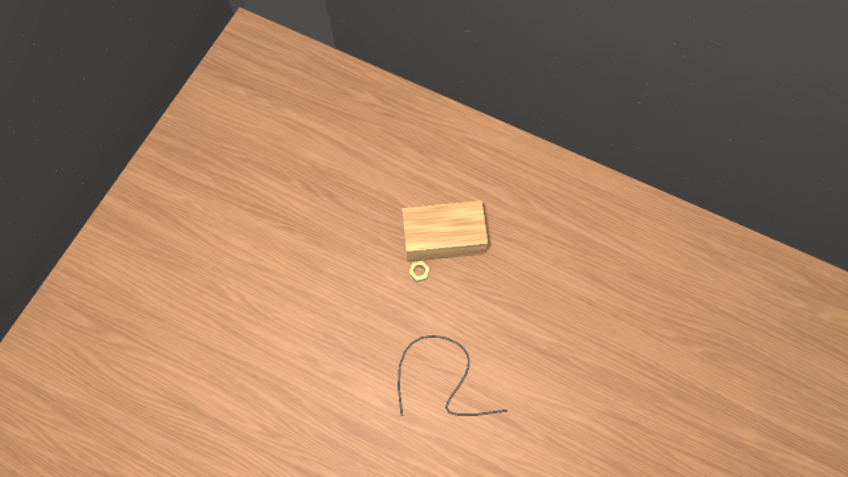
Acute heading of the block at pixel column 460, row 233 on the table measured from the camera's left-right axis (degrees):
6°
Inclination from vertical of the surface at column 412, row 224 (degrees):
90°
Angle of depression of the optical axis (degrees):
72°
